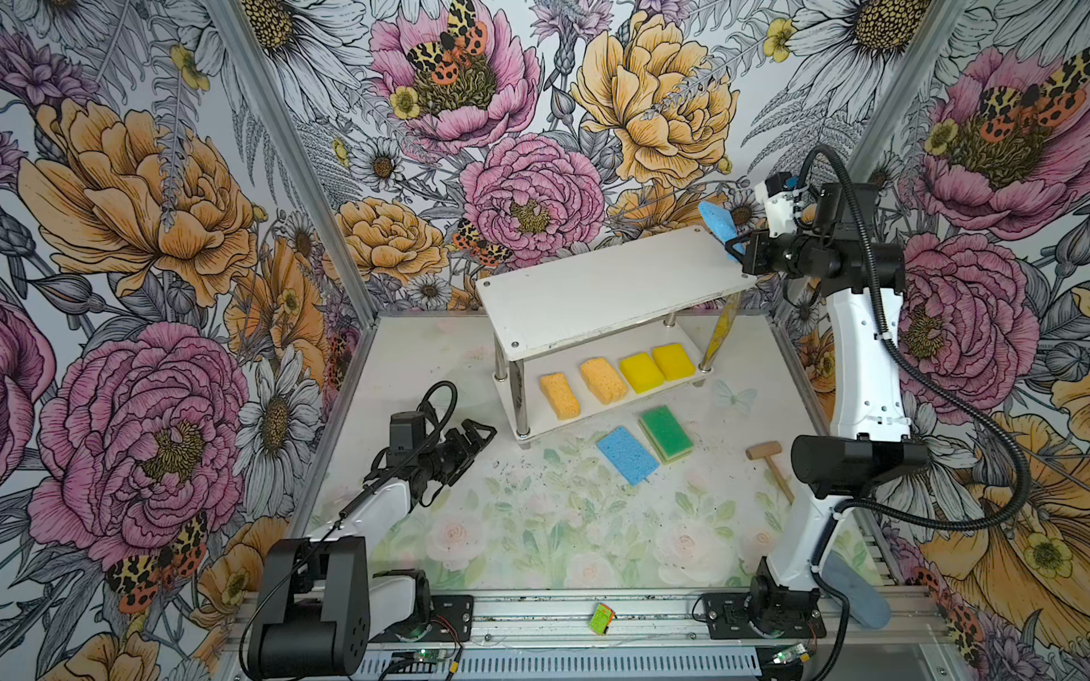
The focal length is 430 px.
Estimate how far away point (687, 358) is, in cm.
104.8
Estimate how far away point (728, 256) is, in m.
0.76
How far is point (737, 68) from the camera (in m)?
0.82
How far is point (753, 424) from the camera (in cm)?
103.5
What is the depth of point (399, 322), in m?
1.25
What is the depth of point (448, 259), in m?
1.15
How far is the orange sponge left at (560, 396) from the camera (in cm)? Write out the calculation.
Endpoints: (548, 372), (573, 419)
Actual size ≈ 12.3 cm
Size in the image = √((573 - 548)² + (419 - 372)²) = 53 px
Distance from the camera = focal length · actual size / size in the image = 430 · 12.3 / 53 = 99.8 cm
